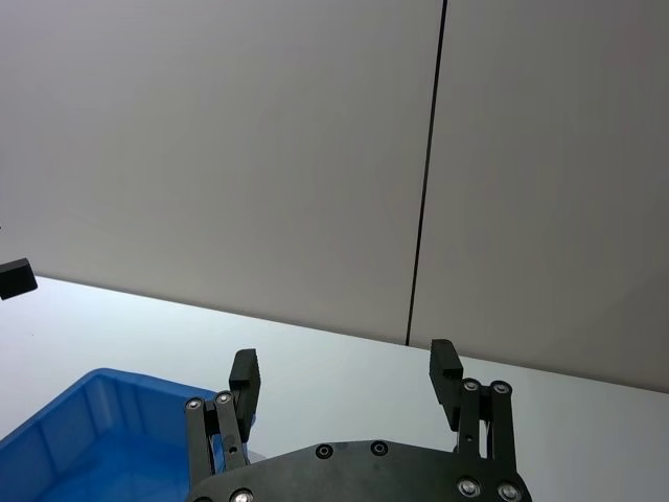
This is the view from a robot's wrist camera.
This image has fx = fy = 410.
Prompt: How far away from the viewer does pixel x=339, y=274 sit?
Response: ~57.4 cm

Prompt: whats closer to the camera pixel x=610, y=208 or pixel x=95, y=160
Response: pixel x=610, y=208

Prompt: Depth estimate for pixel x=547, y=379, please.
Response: ~51.6 cm

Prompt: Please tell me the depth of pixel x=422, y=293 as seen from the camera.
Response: ~54.8 cm

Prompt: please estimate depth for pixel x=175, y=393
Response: ~37.9 cm

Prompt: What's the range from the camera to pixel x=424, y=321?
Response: ~56.2 cm

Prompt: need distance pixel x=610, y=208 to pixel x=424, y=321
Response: ~25.6 cm

